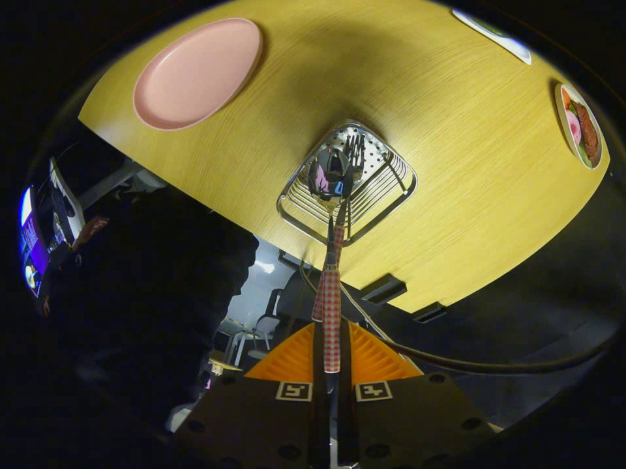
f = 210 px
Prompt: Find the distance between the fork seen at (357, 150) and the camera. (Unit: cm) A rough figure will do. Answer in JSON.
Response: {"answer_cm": 20}

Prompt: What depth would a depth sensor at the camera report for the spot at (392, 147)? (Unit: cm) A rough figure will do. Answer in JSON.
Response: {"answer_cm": 20}

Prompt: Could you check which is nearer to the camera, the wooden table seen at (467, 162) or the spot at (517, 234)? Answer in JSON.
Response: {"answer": "wooden table seen at (467, 162)"}

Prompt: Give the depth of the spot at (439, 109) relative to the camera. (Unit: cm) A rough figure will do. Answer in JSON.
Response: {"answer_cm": 16}

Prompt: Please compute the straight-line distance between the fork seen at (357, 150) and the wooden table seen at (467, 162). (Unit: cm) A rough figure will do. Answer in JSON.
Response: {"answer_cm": 13}

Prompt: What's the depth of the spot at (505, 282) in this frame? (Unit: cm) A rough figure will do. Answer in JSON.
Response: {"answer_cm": 56}

